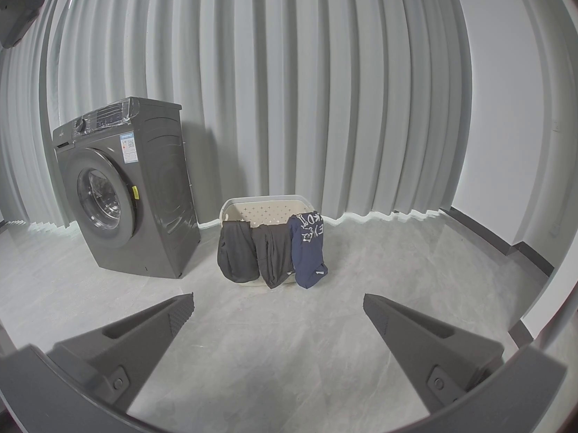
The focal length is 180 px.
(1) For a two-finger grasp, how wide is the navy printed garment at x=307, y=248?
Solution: approx. 123 millimetres
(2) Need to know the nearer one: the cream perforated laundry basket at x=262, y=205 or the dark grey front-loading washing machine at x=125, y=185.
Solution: the dark grey front-loading washing machine
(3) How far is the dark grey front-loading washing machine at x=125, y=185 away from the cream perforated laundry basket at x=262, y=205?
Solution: approx. 605 millimetres
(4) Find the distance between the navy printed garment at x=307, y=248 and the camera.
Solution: approx. 641 millimetres
